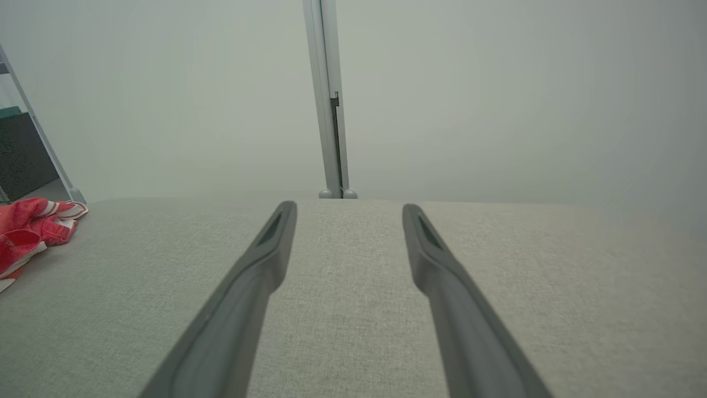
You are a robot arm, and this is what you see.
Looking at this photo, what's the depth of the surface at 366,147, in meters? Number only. 0.679
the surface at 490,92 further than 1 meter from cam no
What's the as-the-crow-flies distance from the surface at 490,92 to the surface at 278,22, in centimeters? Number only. 48.0
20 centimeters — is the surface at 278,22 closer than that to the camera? no
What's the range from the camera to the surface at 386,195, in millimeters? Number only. 727
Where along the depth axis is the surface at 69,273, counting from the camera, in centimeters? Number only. 31.0
